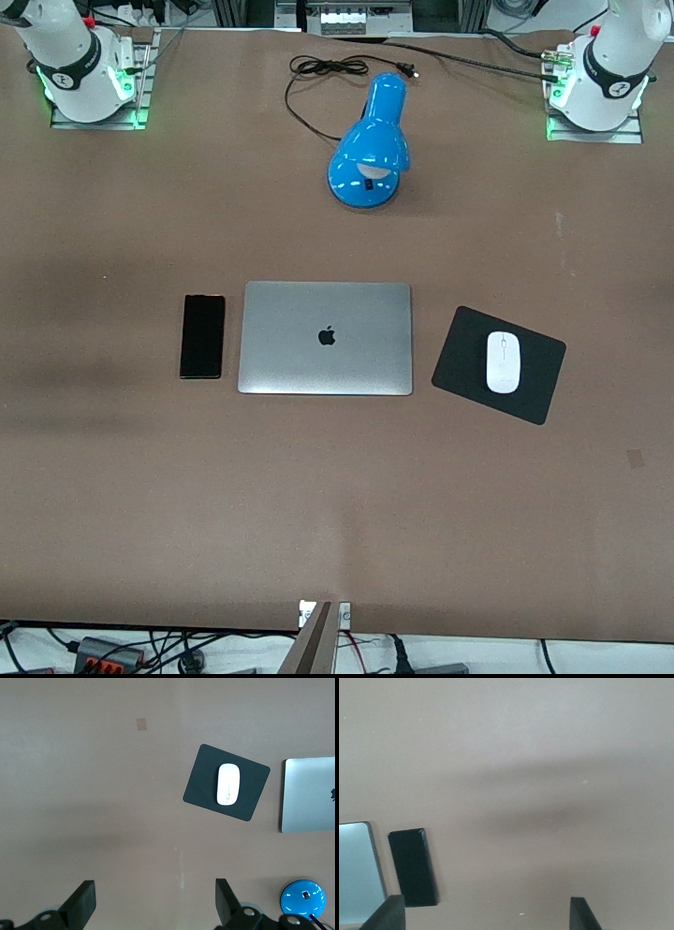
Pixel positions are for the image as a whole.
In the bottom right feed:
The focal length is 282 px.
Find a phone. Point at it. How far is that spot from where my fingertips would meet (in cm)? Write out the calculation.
Where the fingertips would meet: at (490, 903), depth ~ 16.4 cm
Phone: at (414, 867), depth ~ 54.3 cm
Ahead = object depth - fingertip depth = 54.3 - 16.4 = 37.9 cm
Right of the fingertips ~ -17.4 cm
Down from the fingertips ~ 7.0 cm
Total distance = sqrt(ahead**2 + right**2 + down**2) = sqrt(37.9**2 + (-17.4)**2 + 7.0**2) = 42.3 cm
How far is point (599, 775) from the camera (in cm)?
48.4
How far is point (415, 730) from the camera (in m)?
0.492
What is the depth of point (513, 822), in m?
0.514
